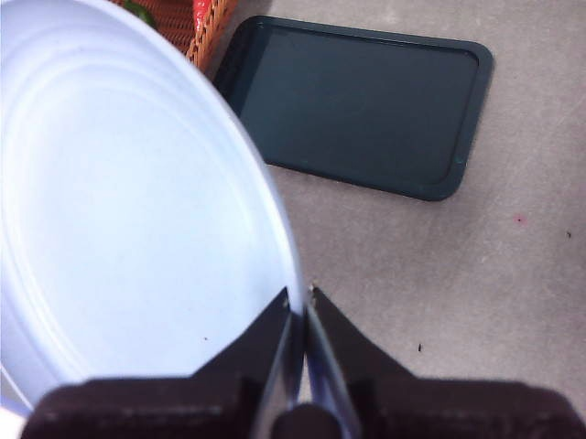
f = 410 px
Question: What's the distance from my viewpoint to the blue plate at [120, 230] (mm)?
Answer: 174mm

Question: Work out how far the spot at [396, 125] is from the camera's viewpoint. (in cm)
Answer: 39cm

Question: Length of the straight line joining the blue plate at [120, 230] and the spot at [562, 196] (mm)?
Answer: 335mm

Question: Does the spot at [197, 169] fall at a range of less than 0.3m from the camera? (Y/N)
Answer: Y

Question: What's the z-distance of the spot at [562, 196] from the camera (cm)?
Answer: 34cm

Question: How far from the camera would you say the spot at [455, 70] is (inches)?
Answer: 16in

